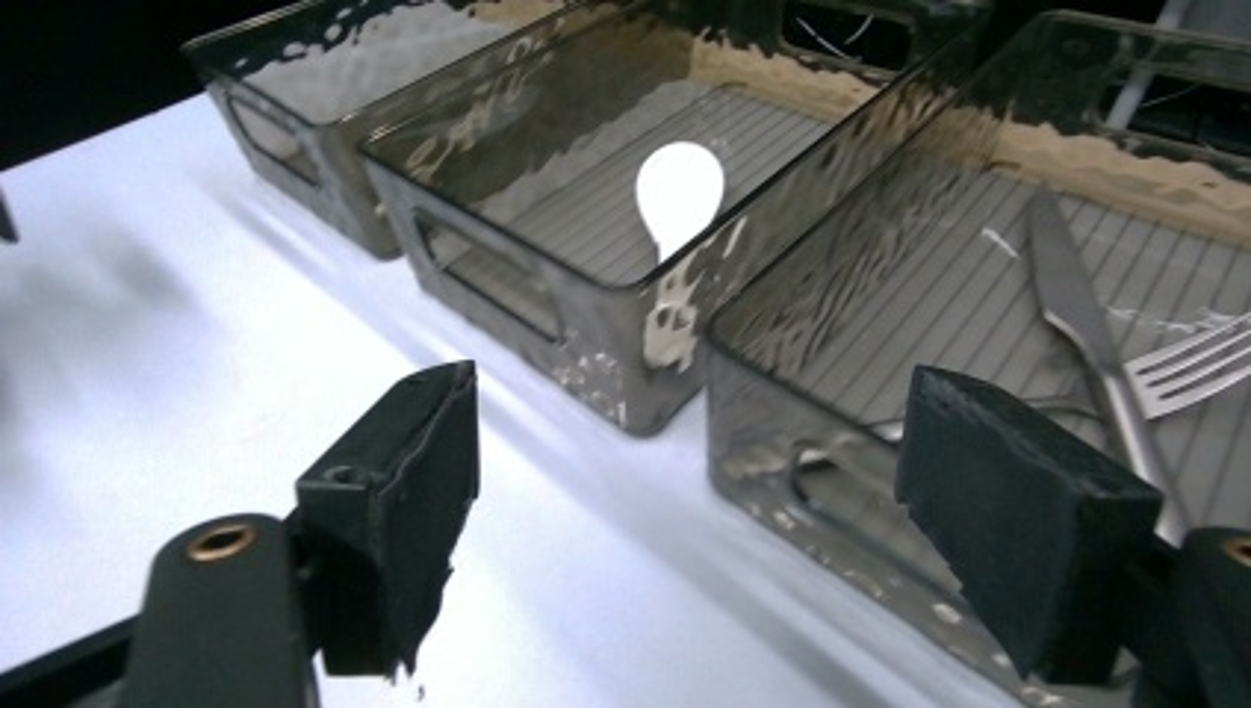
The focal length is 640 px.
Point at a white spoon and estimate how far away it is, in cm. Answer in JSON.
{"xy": [680, 184], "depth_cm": 31.1}
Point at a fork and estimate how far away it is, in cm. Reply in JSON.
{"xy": [1184, 373], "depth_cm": 23.2}
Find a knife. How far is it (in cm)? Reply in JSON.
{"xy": [1060, 281], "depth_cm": 26.6}
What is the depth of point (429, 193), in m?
0.228
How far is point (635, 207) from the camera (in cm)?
33.6
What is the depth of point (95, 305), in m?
0.327
